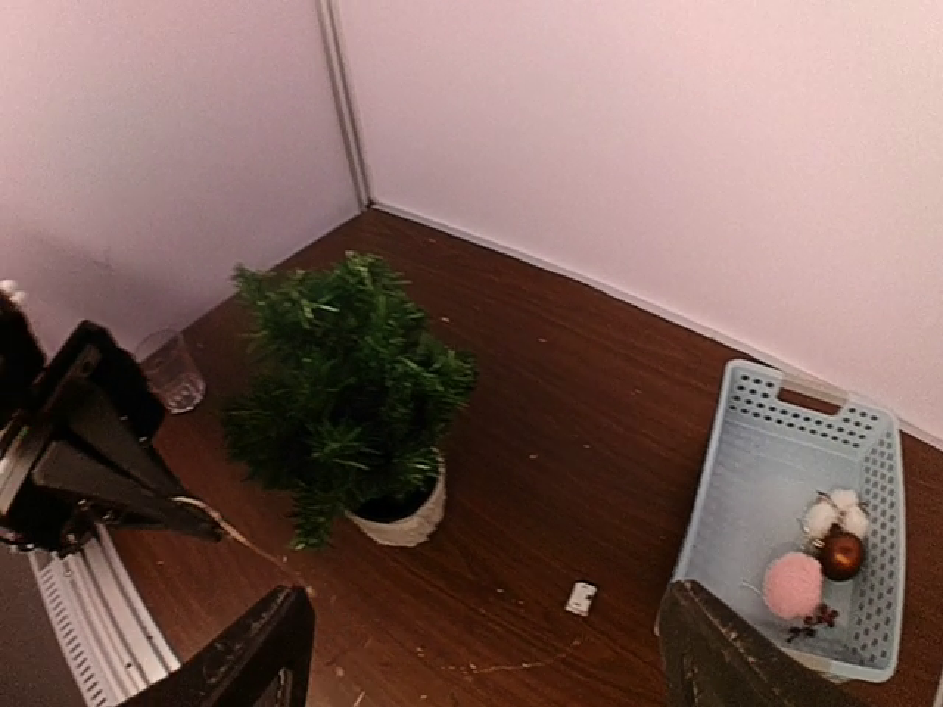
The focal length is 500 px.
Would cropping away the left half of the photo leave the pink pompom in it? Answer: yes
Suppose a robot must pull the pink pompom, not push it, so it lines up with the image centre. Which side of the pink pompom should the gripper hold, left or right? Answer: left
If the copper ball were pushed to the right in the image, would it end up nearer the photo's centre? Answer: no
Would pushing the copper ball to the right, as seen from the camera, move it toward the small white tag at (581, 597)? Answer: no
